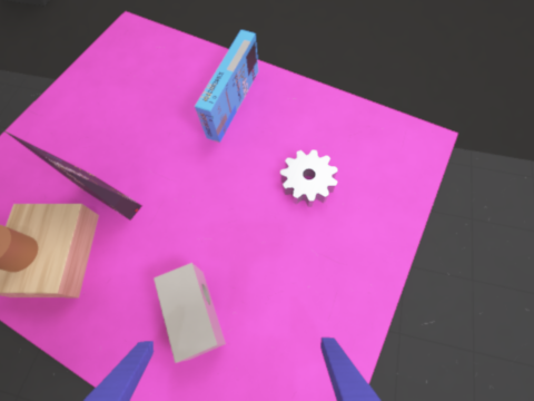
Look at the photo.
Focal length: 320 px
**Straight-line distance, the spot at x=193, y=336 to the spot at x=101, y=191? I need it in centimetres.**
14 cm.

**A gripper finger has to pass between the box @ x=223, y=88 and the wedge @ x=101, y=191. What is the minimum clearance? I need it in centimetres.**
10 cm.

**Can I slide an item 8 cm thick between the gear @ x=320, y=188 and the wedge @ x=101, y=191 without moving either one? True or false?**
True.

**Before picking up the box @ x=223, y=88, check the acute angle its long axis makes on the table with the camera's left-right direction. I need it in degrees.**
68 degrees.

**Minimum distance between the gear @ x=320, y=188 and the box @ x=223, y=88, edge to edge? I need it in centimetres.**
8 cm.

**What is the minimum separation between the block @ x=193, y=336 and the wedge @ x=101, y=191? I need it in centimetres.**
8 cm.

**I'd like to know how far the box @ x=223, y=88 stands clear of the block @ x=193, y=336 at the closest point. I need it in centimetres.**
14 cm.

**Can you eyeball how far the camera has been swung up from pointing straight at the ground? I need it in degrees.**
24 degrees.

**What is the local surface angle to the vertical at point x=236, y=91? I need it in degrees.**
0 degrees.

